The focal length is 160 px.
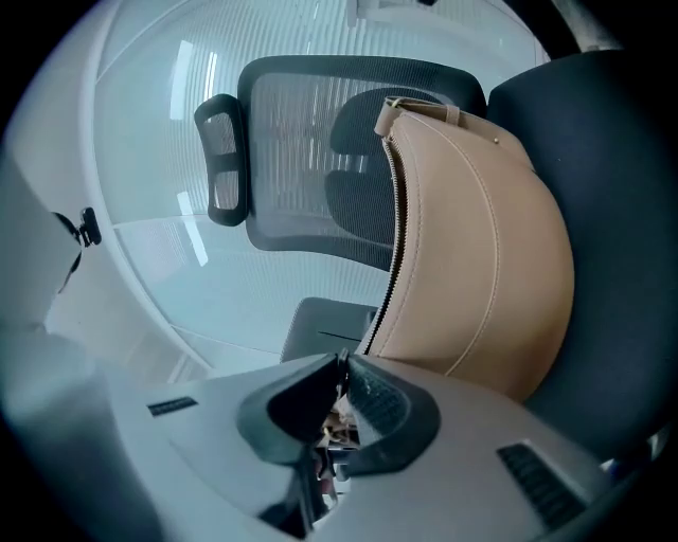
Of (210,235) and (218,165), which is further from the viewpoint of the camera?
(210,235)

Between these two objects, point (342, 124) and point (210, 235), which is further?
point (210, 235)

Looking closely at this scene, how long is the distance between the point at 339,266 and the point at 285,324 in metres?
0.553

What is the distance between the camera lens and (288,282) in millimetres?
738

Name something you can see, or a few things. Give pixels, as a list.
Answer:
- bag (478, 265)

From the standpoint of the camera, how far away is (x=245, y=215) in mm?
418

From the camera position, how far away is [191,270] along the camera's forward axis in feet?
2.400

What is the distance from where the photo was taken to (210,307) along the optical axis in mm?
913

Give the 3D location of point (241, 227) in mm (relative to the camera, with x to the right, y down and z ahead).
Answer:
(-404, -185, 579)

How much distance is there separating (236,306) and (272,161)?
2.849 feet

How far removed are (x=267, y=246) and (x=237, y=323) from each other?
2.737 feet

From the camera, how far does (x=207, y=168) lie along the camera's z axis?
1.210 feet

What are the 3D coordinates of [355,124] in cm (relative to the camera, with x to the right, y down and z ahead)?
(2.8, -27.9, 23.7)

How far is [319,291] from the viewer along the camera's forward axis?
2.504 ft

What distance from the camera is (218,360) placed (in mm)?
1554

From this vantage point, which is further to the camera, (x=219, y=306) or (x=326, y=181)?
(x=219, y=306)

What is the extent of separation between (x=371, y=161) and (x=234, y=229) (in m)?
0.591

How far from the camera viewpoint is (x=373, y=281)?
709 mm
